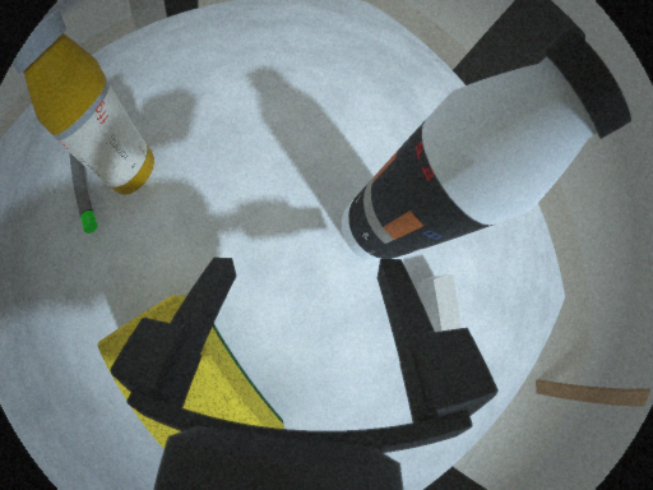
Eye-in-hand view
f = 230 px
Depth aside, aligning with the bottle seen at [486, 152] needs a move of 5.4 cm right and 6.2 cm up.
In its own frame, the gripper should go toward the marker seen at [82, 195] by 18.3 cm left and 4.8 cm up.
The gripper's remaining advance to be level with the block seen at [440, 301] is 1.3 cm.
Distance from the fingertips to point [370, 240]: 4.2 cm.
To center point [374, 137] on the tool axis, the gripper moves 5.4 cm right and 5.7 cm up.
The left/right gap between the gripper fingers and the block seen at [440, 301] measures 9.1 cm right.
